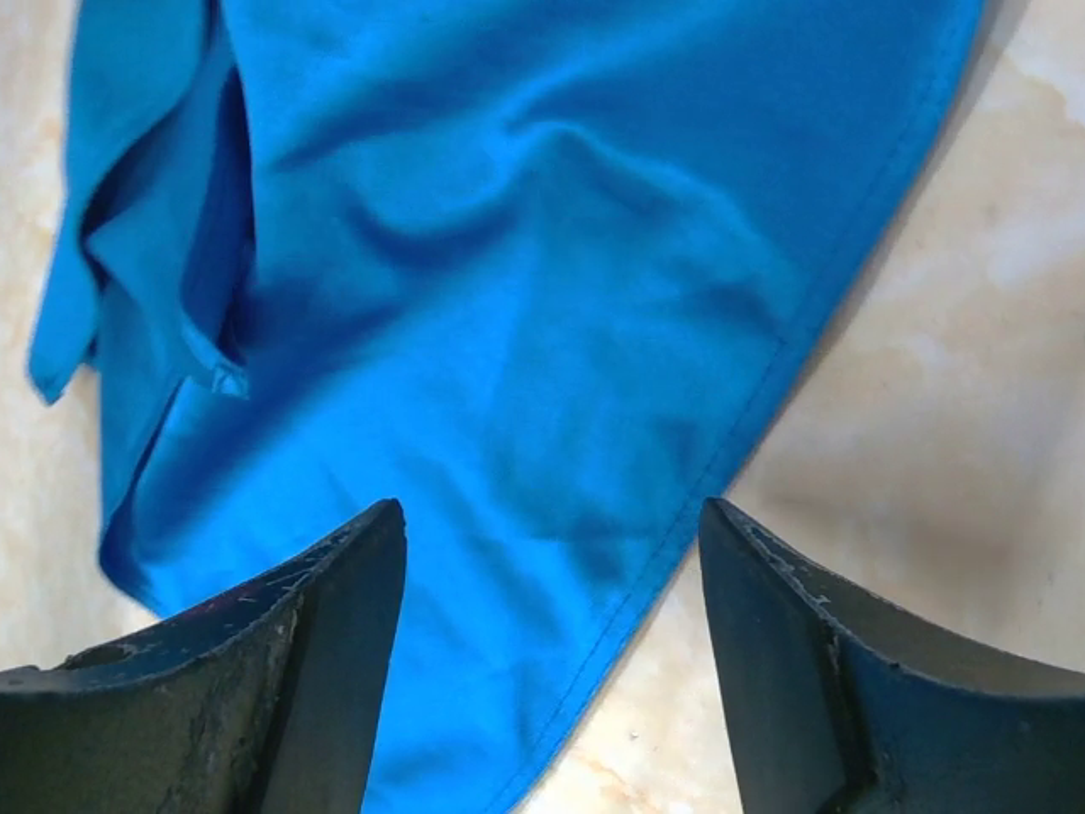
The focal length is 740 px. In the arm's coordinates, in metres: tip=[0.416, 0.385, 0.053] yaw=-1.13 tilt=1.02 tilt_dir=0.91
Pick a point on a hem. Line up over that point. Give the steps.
Hem: at (734, 458)
Going straight down, the gripper lands at: (622, 499)
Offset right in the image ~ 0.027 m
Offset up in the image ~ 0.010 m
Image right, in the arm's axes = (cos(yaw), sin(yaw)) = (cos(-1.13), sin(-1.13)) = (0.427, -0.904)
Image up, in the arm's axes = (-sin(yaw), cos(yaw)) = (0.904, 0.427)
Move = offset right * image right + offset up * image up = 0.027 * (0.427, -0.904) + 0.010 * (0.904, 0.427) = (0.021, -0.020) m
New position = tip + move = (0.416, 0.385) + (0.021, -0.020) = (0.437, 0.365) m
Distance to move = sqrt(0.021**2 + (-0.020)**2) = 0.029 m
Lined up already (within 0.02 m)? 0.029 >= 0.02, so no
